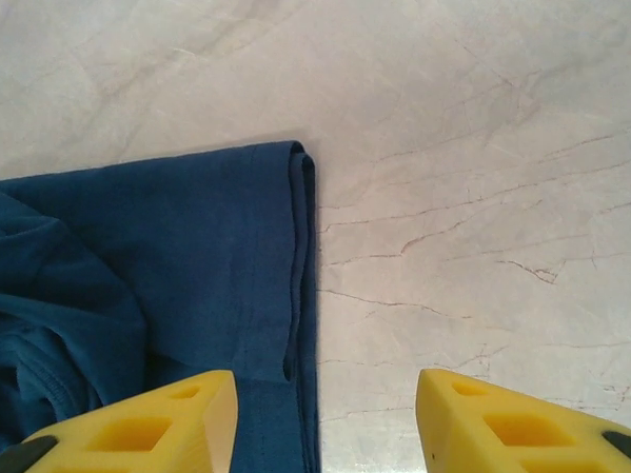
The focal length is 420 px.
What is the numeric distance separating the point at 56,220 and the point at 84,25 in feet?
0.418

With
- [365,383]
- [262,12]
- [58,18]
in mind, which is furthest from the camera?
[58,18]

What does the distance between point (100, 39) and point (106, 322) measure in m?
0.168

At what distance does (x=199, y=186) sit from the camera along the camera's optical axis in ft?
0.657

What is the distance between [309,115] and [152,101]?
0.093 m

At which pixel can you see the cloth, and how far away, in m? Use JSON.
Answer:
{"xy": [144, 255], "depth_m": 0.210}

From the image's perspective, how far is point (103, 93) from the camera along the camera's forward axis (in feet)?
0.776

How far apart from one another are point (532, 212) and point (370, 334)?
8.1cm

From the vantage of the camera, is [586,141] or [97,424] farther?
[586,141]

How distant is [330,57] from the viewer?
0.624ft

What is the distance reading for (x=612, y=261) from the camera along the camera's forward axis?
14.8 cm

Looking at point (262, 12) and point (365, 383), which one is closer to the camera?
point (365, 383)

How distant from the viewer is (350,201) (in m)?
0.183

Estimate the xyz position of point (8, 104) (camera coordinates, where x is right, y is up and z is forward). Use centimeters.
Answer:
(-19.6, 8.4, 26.3)

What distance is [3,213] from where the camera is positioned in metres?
0.208

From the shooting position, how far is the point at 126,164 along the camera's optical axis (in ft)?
0.701

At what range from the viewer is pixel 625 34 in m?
0.151

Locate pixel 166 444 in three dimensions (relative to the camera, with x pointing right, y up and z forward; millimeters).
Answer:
(-22, -31, 62)
